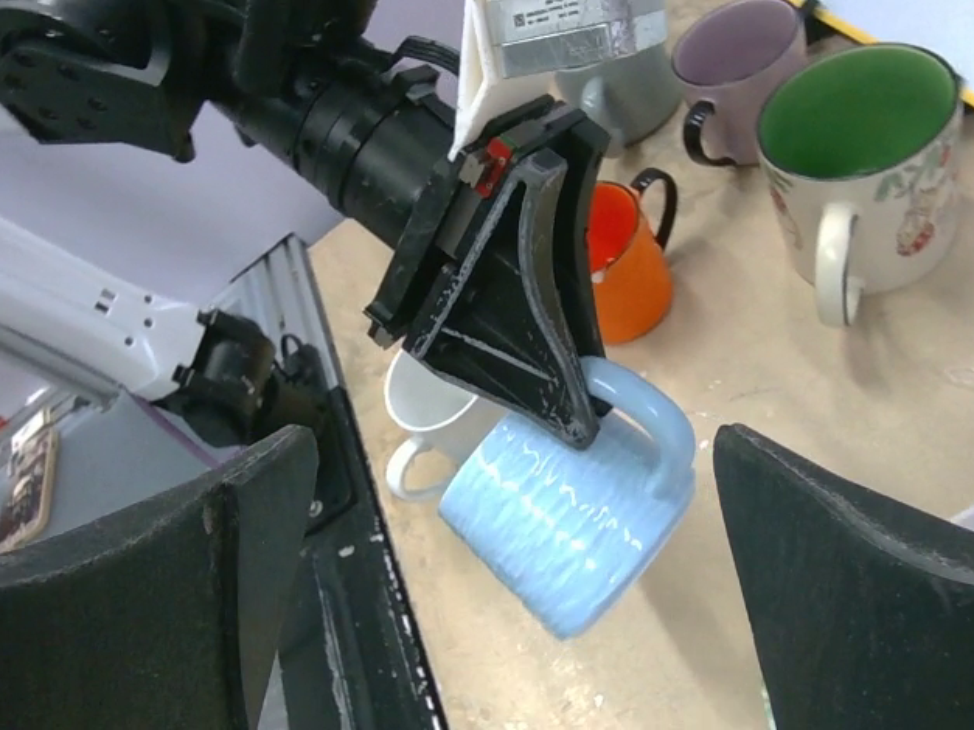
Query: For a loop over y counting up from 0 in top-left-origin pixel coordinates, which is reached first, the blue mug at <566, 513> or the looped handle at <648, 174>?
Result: the looped handle
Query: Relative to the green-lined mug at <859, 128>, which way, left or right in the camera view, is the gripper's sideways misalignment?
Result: left
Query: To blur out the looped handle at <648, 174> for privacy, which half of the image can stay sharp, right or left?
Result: left
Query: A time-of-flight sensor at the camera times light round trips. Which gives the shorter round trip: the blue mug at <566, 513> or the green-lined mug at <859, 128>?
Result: the blue mug
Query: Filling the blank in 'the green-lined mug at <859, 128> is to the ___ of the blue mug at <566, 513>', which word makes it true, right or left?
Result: right
